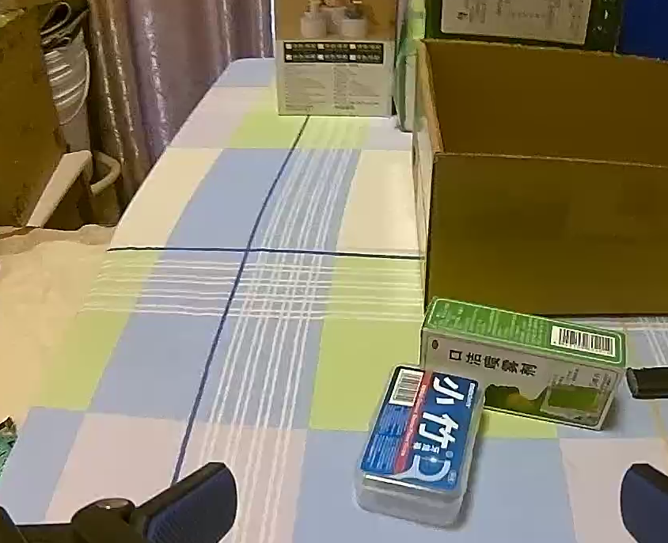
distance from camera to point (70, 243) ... 97 centimetres.
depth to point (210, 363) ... 38 centimetres.
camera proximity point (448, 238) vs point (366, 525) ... Point (366, 525).
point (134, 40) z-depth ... 157 centimetres.
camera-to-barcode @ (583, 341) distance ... 30 centimetres.
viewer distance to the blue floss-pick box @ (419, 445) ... 28 centimetres.
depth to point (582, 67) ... 48 centimetres.
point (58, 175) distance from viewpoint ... 132 centimetres.
